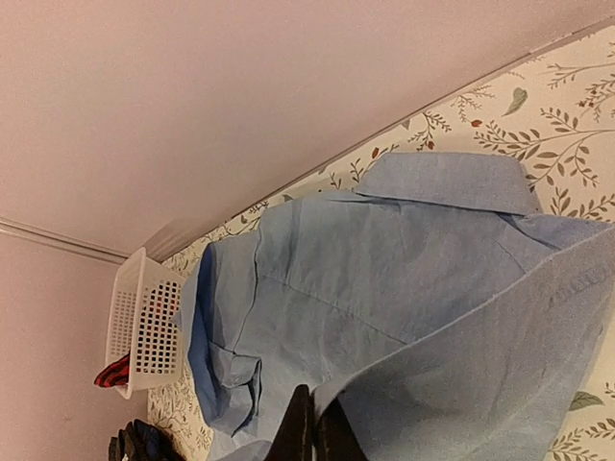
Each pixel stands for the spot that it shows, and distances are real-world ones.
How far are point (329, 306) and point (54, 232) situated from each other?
0.738 meters

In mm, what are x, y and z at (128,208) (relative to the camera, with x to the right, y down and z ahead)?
(-315, -35, 511)

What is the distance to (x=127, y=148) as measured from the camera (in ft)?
1.148

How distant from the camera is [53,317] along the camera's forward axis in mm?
610

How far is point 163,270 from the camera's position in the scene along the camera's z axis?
53.6 centimetres

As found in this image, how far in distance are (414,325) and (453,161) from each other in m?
0.117

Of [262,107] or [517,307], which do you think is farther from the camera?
[262,107]

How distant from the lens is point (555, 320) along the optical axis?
135 mm

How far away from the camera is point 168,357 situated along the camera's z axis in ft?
1.637

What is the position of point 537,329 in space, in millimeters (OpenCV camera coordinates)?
(121, 53, 139)

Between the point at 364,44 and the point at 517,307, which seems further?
the point at 364,44

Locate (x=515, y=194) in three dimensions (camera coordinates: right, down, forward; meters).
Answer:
(0.127, -0.021, 0.174)

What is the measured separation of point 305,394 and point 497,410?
0.131 m

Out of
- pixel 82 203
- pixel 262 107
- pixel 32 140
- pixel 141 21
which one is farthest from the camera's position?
pixel 82 203

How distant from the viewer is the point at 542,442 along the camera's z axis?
12.5 centimetres

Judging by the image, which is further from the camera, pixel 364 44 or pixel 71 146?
pixel 71 146

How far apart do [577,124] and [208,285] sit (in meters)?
0.495

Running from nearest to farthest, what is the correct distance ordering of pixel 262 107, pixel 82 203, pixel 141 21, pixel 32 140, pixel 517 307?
pixel 517 307 → pixel 141 21 → pixel 262 107 → pixel 32 140 → pixel 82 203

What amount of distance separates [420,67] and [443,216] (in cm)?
12.6

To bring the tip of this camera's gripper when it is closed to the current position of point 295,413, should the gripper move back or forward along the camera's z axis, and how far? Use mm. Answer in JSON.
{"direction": "back", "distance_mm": 19}

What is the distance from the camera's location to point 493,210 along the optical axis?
185 mm

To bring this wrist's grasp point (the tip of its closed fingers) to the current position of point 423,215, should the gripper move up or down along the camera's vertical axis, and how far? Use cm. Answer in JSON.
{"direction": "up", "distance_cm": 6.2}

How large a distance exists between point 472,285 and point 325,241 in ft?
0.478

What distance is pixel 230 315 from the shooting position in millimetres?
421

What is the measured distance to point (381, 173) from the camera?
0.263 m

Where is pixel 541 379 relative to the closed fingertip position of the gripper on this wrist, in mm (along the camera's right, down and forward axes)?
(125, 30, 41)

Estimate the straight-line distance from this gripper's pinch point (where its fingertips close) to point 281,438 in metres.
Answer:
0.031
